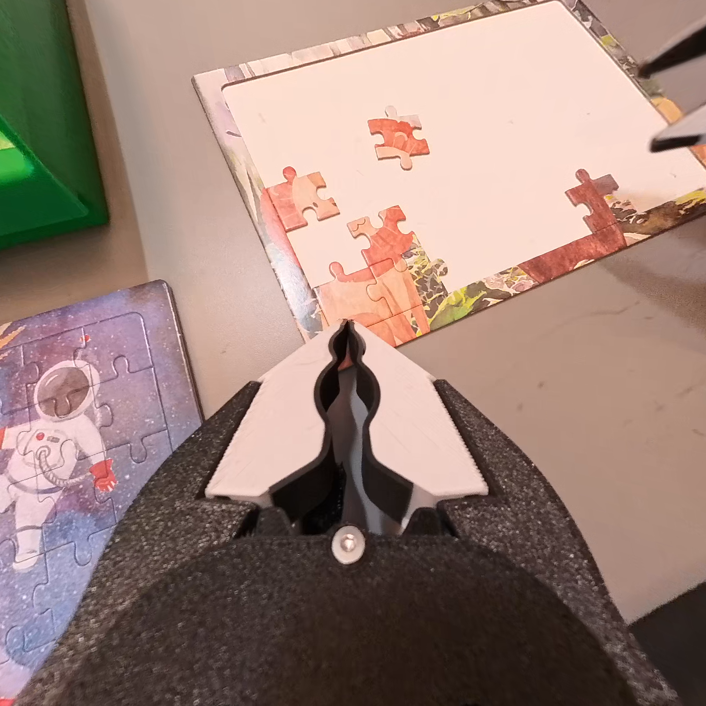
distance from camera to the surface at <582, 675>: 0.039 m.
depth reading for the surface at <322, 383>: 0.095 m.
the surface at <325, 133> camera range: 0.188 m.
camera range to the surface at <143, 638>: 0.041 m.
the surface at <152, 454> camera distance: 0.133 m.
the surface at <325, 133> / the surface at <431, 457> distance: 0.205 m.
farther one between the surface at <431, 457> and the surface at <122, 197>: The surface at <122, 197>.
